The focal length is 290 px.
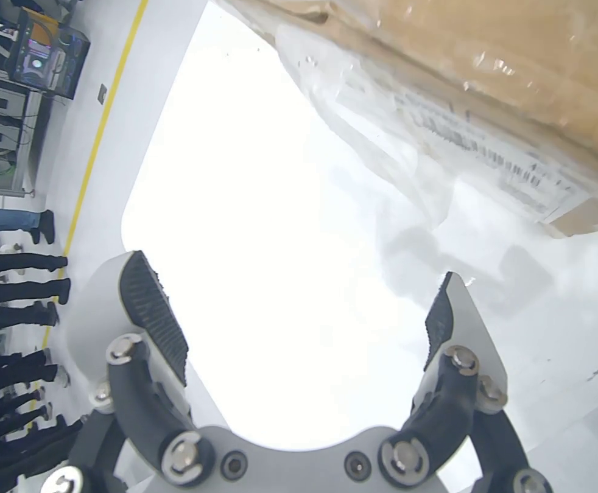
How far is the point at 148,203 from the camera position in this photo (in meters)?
0.49

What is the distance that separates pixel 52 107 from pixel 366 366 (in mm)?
3819

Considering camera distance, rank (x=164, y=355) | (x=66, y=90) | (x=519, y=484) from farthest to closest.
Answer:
(x=66, y=90), (x=164, y=355), (x=519, y=484)

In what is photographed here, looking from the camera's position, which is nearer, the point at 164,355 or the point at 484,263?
the point at 164,355

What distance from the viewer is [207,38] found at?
403 mm

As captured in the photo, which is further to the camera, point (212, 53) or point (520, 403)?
point (212, 53)

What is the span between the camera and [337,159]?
0.952ft

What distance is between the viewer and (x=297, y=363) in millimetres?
315

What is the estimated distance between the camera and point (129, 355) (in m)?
0.08

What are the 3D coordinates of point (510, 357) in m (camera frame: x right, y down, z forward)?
(0.157, 0.082, 0.207)

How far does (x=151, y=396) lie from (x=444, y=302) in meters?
0.10

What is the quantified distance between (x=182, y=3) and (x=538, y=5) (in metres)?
2.09

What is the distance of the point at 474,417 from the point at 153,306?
10.7 centimetres

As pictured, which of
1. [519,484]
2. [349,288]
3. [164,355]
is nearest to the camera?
[519,484]

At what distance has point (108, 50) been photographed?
6.868 feet

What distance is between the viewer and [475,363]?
0.266 ft

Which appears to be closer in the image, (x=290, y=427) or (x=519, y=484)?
(x=519, y=484)

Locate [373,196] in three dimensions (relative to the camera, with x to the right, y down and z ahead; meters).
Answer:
(0.068, -0.045, 0.269)

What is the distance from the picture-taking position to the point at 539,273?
19.8 centimetres

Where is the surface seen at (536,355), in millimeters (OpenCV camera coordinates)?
(171, 78, 198)

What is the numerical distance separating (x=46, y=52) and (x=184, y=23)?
1.52 metres

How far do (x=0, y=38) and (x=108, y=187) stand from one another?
5.454 ft

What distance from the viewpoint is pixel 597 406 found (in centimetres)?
17.5
